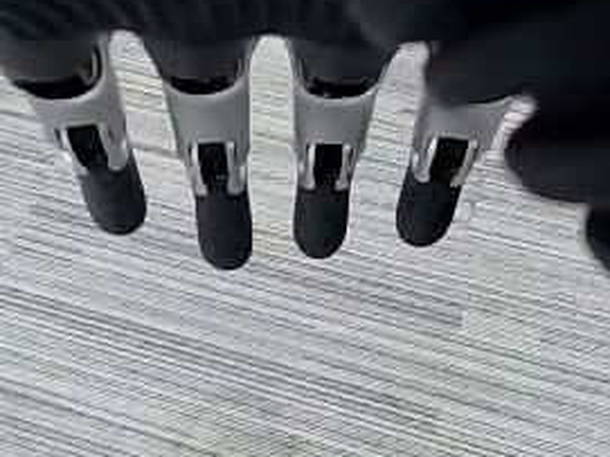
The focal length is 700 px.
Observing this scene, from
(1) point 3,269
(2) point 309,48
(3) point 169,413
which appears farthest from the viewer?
(1) point 3,269

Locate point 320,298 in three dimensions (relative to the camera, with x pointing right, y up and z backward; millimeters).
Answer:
(15, -69, -684)

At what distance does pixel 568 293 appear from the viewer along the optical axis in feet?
2.26

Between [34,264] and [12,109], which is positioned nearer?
[34,264]

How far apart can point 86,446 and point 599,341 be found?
479 millimetres

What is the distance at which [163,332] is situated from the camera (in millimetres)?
662

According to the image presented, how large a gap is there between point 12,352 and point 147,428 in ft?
0.51

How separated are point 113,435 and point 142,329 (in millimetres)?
107

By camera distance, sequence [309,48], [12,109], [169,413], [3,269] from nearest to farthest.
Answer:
1. [309,48]
2. [169,413]
3. [3,269]
4. [12,109]

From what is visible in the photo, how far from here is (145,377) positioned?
25.00 inches

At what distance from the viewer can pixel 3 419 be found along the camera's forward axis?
24.04 inches

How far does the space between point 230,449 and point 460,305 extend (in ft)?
0.85

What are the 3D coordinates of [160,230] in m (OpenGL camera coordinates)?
(-0.150, -0.003, -0.729)

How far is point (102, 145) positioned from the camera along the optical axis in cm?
13.6

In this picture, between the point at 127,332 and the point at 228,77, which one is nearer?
the point at 228,77

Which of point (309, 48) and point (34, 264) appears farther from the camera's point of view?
point (34, 264)

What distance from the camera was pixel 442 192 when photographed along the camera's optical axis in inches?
6.53

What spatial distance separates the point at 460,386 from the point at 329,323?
0.437 feet

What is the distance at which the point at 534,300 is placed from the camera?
0.68m

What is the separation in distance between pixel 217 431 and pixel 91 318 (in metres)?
0.17

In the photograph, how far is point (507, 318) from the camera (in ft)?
2.21

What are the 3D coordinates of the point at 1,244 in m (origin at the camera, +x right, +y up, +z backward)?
(-0.314, -0.017, -0.717)

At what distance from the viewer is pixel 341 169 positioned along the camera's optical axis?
171 millimetres
